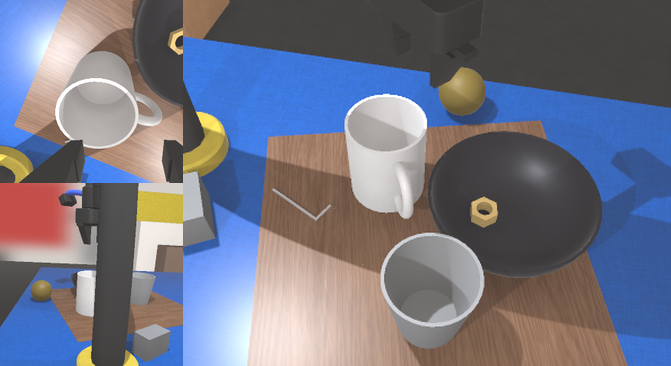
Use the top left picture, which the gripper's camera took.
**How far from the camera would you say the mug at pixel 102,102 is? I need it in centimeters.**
28.7 centimeters

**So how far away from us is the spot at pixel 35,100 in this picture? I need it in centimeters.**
30.1 centimeters

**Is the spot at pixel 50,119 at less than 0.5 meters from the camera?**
yep

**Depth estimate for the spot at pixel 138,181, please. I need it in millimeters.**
354 millimeters

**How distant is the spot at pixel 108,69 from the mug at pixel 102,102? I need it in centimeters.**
9.5 centimeters

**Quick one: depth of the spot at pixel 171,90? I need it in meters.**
0.234 meters

